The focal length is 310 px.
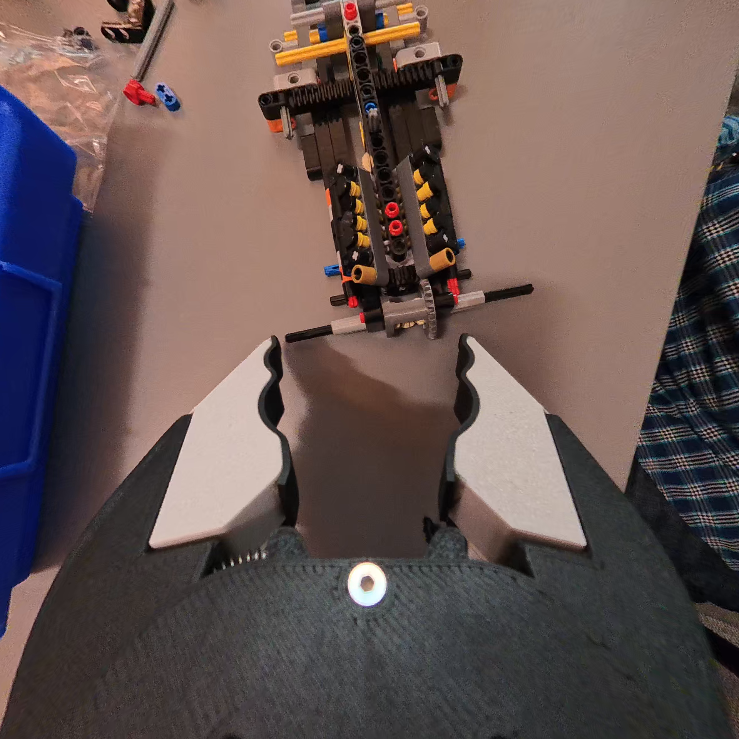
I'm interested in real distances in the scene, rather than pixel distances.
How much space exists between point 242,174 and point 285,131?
3.3 centimetres

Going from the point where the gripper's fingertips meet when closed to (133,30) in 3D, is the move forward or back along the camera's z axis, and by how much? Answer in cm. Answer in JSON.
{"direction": "forward", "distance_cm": 2.1}

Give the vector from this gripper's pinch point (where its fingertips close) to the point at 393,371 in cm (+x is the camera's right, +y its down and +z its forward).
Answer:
(1.2, 1.6, 0.7)

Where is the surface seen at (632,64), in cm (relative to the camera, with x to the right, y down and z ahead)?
(15.1, -17.5, 17.8)

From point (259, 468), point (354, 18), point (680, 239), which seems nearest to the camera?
point (259, 468)

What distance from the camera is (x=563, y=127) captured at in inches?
6.84

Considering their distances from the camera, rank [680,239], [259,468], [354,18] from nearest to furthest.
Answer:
1. [259,468]
2. [354,18]
3. [680,239]

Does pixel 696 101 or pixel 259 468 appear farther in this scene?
pixel 696 101

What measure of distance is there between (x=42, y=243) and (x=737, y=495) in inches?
16.40

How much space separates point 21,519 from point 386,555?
154mm

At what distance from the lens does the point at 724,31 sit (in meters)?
0.180

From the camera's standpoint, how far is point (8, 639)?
144mm

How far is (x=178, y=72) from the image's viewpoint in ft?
0.578

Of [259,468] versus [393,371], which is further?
[393,371]

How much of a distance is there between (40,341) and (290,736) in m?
0.166

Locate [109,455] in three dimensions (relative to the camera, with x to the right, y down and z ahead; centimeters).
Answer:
(-12.9, 4.3, 15.3)

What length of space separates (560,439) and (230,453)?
0.274 feet

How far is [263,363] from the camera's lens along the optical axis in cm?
11.0

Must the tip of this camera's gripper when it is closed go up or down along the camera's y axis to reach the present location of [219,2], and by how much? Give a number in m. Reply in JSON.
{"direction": "up", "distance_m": 0.199}

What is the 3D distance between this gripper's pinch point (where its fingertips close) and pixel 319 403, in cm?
4.2

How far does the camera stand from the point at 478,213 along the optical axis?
0.168m

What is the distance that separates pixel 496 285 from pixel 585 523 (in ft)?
0.425

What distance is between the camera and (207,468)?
73mm

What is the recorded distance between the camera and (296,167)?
0.560 ft

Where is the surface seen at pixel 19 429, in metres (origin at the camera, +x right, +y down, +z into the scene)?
(-0.138, 0.024, 0.122)

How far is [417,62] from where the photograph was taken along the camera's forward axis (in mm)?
156

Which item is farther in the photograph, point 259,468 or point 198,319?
point 198,319
